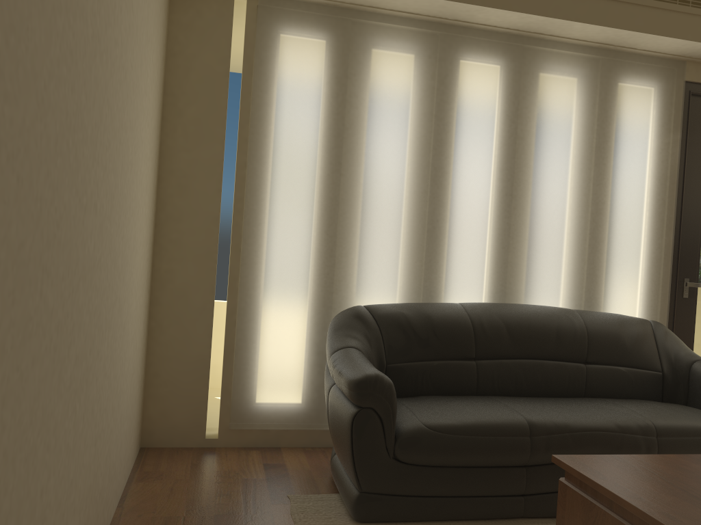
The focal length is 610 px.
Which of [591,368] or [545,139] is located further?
[545,139]

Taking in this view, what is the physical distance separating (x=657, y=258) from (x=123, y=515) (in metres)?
3.51

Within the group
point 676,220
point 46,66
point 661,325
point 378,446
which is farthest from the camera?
point 676,220

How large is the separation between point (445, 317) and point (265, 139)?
143 centimetres

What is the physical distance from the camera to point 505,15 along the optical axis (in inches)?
139

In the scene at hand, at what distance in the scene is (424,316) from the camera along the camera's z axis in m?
3.32

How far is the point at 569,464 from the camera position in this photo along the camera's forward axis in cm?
205

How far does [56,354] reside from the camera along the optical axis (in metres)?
1.42

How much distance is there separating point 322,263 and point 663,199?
91.9 inches

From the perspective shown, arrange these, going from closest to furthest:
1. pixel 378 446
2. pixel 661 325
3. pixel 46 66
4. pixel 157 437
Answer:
pixel 46 66, pixel 378 446, pixel 157 437, pixel 661 325

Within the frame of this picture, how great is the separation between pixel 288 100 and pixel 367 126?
48cm

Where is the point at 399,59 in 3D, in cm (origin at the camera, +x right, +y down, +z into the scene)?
(29, -122, 362)

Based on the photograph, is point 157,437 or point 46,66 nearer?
point 46,66

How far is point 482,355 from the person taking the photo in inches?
131

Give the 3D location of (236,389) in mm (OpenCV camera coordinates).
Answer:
(-650, 728, 3461)

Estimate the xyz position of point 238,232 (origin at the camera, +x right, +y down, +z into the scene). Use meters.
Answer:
(-0.64, -0.17, 3.46)

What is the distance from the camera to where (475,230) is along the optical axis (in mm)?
3748

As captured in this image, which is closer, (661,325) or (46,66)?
(46,66)

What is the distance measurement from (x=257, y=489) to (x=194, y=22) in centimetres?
251

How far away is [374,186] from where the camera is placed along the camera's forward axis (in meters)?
3.61

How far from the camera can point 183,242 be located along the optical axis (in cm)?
340

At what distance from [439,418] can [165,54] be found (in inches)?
94.2

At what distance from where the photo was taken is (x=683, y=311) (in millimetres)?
4127
